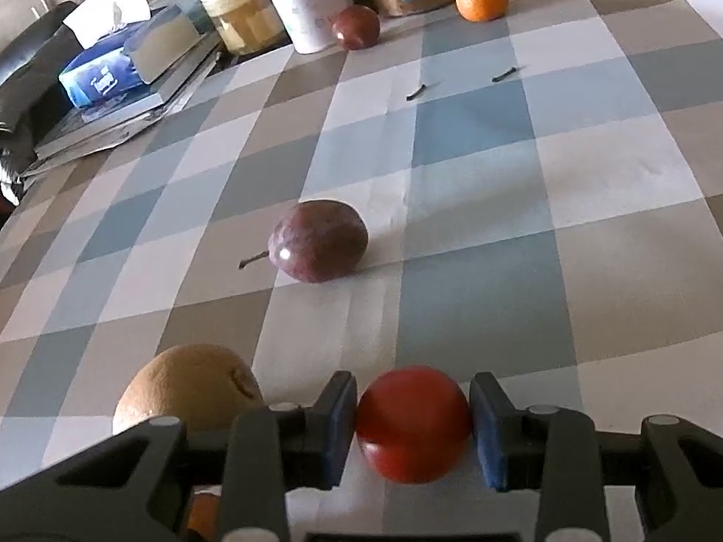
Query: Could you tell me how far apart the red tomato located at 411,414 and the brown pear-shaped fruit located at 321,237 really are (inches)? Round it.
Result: Approximately 5 inches.
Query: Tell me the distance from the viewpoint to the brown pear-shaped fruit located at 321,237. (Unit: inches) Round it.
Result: Roughly 9 inches.
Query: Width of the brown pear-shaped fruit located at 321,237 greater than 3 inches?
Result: no
